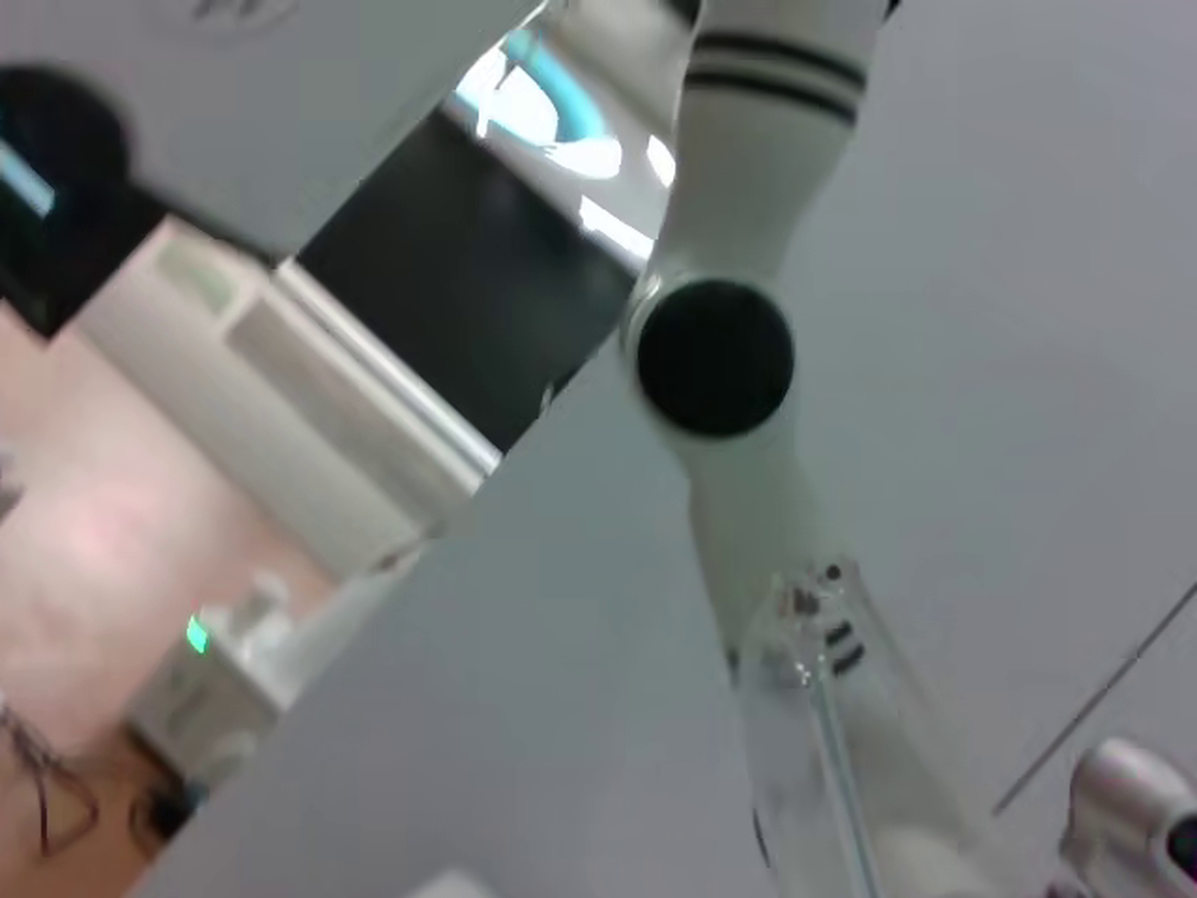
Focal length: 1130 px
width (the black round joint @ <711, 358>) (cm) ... 5.2
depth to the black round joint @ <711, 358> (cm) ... 37.5
